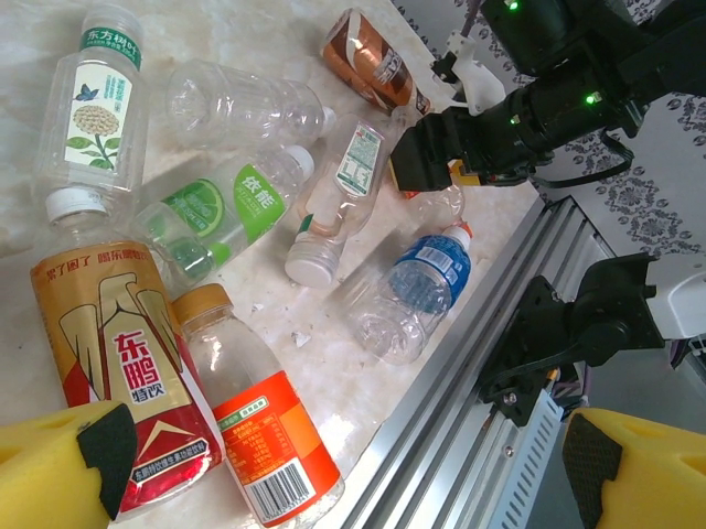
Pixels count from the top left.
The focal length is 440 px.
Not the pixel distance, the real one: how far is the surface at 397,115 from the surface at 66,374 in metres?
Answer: ~0.403 m
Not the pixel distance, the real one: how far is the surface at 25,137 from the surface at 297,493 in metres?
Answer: ~0.294 m
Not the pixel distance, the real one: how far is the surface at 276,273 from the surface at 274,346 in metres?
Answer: ~0.061 m
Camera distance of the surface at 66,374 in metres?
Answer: It's about 0.216 m away.
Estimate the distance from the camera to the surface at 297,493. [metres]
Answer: Depth: 0.246 m.
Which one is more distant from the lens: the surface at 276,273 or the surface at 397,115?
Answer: The surface at 397,115 is the more distant one.
